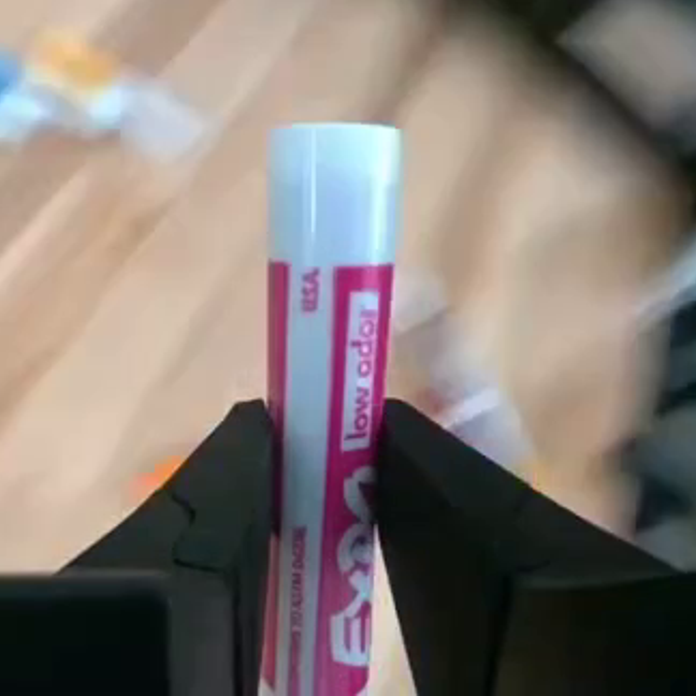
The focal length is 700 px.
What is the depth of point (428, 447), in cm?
8.7
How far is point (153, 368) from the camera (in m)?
0.320
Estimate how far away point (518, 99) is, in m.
0.518
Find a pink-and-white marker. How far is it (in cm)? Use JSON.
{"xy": [331, 160], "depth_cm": 8.7}
